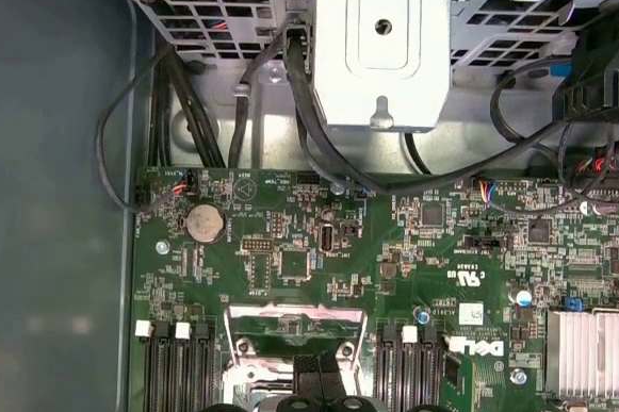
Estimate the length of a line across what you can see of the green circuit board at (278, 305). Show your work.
Actual size ≈ 22.7 cm
Endpoints: (132, 303), (550, 311)
Apparent size = √((550 - 132)² + (311 - 303)²) = 418 px
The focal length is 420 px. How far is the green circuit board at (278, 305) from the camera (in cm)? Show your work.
Distance = focal length · actual size / apparent size = 420 · 22.7 / 418 = 22.8 cm
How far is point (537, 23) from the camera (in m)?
0.18
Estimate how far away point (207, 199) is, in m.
0.23
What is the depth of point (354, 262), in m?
0.23
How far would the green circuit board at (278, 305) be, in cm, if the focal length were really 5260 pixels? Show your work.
Distance = focal length · actual size / apparent size = 5260 · 22.7 / 418 = 285.7 cm
